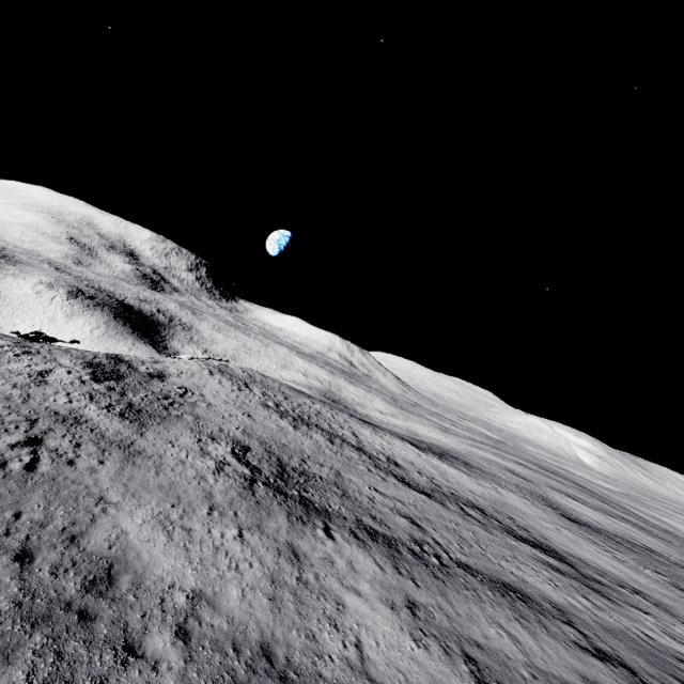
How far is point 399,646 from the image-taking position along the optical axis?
9594mm

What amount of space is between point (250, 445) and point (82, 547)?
1392 cm

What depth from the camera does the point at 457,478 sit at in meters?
38.8

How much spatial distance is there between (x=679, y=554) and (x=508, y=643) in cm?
6008

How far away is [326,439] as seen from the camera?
32.1m

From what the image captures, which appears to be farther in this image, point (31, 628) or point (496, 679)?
point (496, 679)

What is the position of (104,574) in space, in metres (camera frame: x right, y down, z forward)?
(-5.81, 5.68, 8.35)

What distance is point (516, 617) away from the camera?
13.6 m

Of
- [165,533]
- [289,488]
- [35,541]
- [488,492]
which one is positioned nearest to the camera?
[35,541]

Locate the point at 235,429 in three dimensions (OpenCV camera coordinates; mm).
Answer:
(-7701, 6307, 24766)

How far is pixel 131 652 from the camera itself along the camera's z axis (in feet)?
22.2

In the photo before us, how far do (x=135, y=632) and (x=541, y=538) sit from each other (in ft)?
102

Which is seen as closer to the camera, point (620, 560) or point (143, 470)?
point (143, 470)

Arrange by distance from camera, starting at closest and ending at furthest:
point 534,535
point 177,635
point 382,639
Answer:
point 177,635 → point 382,639 → point 534,535

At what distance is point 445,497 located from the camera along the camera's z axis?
2883cm

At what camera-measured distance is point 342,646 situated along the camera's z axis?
29.4ft

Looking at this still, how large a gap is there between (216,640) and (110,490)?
682 centimetres

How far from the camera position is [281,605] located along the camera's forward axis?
9.56m

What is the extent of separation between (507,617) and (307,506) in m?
9.15

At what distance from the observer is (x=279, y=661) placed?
789 centimetres

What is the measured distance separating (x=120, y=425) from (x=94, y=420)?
3.83 ft

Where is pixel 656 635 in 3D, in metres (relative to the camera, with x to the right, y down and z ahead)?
(15.79, 14.72, 17.16)

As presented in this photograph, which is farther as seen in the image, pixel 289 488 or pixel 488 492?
pixel 488 492
